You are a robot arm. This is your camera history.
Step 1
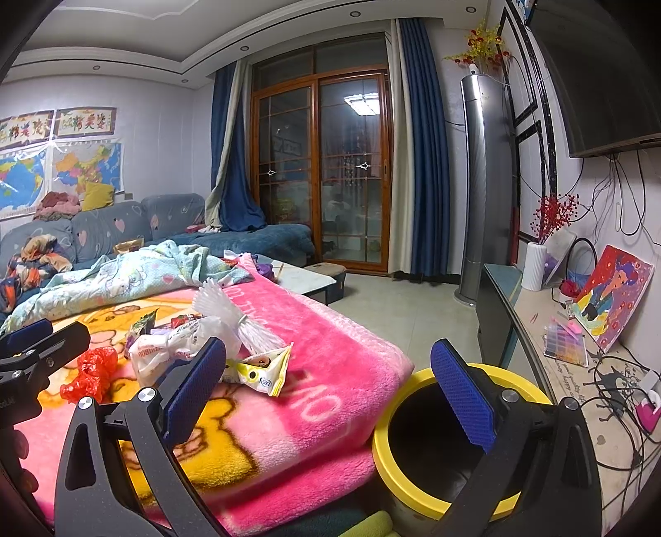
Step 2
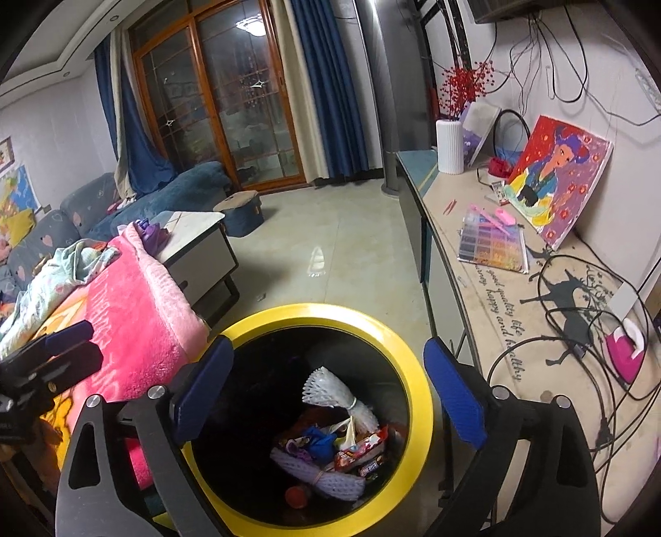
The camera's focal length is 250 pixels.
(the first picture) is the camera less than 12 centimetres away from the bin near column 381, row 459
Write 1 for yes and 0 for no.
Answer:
0
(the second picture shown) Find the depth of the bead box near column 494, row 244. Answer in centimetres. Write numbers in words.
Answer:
forty-one centimetres
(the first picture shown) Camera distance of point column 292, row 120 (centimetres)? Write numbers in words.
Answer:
two hundred forty-nine centimetres
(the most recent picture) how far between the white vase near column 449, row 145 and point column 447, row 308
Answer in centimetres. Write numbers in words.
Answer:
fifty-nine centimetres
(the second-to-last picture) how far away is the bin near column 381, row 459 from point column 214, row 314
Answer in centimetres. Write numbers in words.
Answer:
twenty-eight centimetres
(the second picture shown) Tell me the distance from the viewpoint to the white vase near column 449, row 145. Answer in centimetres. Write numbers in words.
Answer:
seventy-three centimetres
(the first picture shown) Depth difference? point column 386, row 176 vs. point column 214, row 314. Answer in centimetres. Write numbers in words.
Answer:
one hundred ninety-eight centimetres
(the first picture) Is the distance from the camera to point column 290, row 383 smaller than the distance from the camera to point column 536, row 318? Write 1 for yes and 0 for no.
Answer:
1
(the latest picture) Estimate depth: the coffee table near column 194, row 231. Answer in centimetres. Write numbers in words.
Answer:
eighty-seven centimetres
